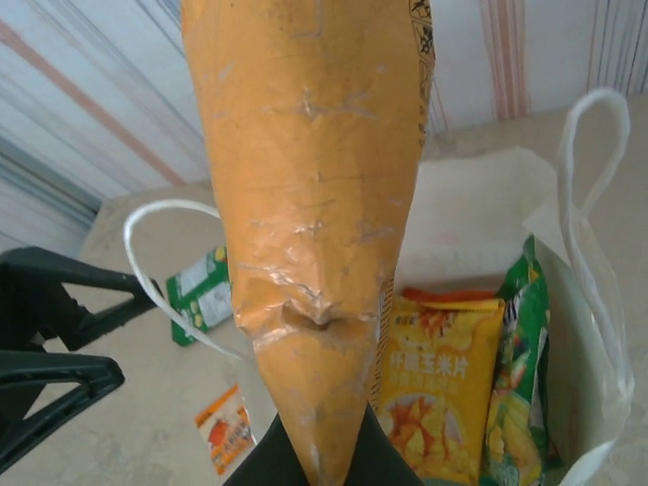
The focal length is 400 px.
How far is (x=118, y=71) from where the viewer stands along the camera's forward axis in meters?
0.578

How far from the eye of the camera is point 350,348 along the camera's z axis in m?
0.068

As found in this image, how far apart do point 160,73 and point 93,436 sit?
54.9cm

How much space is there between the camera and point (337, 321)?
0.069 m

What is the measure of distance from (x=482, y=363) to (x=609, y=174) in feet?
0.972

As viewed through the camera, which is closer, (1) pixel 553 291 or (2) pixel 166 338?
(1) pixel 553 291

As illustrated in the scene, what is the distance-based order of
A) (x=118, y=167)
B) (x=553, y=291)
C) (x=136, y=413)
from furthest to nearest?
(x=118, y=167)
(x=136, y=413)
(x=553, y=291)

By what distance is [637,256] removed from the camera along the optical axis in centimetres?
39.6

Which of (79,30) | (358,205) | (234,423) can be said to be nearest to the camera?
(358,205)

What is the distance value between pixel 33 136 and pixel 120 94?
0.887ft

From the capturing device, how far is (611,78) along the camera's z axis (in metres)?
0.468

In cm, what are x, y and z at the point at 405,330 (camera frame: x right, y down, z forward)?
(7.8, 8.4, 37.1)

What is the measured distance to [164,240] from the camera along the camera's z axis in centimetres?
75.2

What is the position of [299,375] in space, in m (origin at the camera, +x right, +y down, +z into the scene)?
(-0.004, 0.022, 0.066)

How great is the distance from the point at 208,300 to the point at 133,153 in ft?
1.160

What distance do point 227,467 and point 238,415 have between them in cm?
6.0

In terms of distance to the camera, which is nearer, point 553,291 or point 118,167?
point 553,291

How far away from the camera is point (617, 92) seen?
18.92 inches

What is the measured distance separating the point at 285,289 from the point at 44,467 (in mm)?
764

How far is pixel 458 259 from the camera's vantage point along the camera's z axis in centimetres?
35.2

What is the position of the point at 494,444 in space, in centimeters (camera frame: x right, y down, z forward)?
(10.8, 12.7, 24.6)

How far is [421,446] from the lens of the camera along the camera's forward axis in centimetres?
31.6

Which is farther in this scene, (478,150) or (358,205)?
(478,150)
